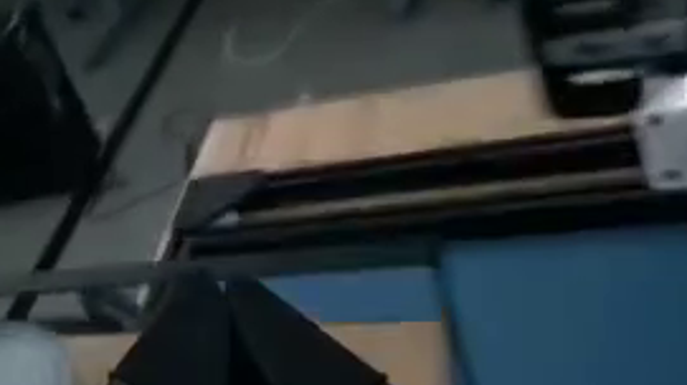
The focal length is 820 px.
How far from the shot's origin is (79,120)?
7.574 feet

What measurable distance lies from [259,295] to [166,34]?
9.884ft

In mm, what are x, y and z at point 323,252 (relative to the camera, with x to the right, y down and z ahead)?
(-15, 38, 533)

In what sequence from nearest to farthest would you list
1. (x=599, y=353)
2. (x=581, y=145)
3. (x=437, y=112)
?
(x=599, y=353), (x=581, y=145), (x=437, y=112)

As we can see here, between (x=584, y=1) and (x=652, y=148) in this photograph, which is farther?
(x=652, y=148)

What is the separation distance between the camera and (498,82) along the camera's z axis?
0.63 m

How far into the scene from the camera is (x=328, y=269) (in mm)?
521

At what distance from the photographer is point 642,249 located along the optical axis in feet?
1.57

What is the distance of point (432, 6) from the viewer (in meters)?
2.61

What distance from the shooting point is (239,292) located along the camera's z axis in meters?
0.10

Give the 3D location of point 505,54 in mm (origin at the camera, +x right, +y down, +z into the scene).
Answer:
(407, -361, 2270)

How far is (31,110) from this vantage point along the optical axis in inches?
85.74

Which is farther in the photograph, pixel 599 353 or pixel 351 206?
pixel 351 206

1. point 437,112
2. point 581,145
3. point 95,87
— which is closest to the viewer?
point 581,145

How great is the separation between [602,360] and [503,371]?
0.147 feet

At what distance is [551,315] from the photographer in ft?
1.49

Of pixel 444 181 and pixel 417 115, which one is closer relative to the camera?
pixel 444 181

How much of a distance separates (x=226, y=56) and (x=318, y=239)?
7.357 ft

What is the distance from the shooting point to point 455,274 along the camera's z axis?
49.4 centimetres

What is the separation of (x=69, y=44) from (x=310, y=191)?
9.359 ft

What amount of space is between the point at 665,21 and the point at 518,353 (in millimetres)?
196

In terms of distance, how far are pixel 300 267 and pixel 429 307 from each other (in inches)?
3.55

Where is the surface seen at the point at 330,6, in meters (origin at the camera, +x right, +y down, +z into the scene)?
(-0.050, -0.620, 2.773)
